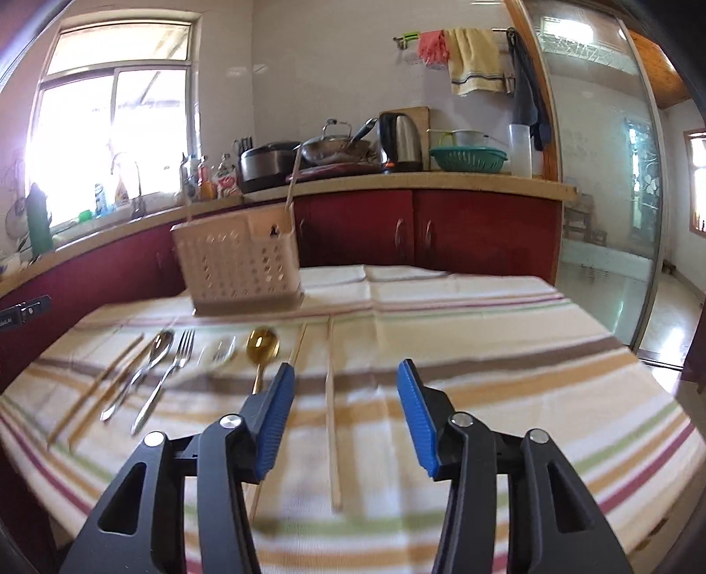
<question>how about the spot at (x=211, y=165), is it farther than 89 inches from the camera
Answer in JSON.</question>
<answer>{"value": false}</answer>
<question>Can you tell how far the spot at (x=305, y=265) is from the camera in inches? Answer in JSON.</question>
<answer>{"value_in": 37.1}</answer>
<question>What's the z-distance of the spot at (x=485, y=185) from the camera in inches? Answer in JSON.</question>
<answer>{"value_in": 20.2}</answer>
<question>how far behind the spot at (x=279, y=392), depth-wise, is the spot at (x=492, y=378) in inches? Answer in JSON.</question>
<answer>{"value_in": 4.4}</answer>
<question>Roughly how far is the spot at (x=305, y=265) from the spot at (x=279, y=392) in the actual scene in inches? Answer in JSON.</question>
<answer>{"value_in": 34.2}</answer>
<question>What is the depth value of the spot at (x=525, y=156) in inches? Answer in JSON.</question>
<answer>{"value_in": 26.2}</answer>
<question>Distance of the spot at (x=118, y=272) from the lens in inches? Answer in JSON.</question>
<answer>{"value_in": 24.6}</answer>
